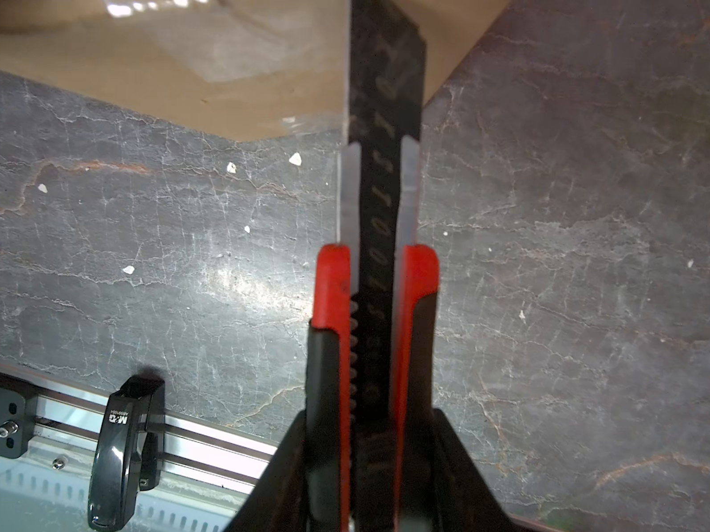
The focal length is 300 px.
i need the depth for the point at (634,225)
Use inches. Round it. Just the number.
9

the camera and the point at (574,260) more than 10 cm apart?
Yes

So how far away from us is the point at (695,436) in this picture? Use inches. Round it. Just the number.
11

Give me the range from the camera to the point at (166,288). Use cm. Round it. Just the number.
25

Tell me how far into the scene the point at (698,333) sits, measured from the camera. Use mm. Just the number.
250

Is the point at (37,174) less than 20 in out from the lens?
Yes

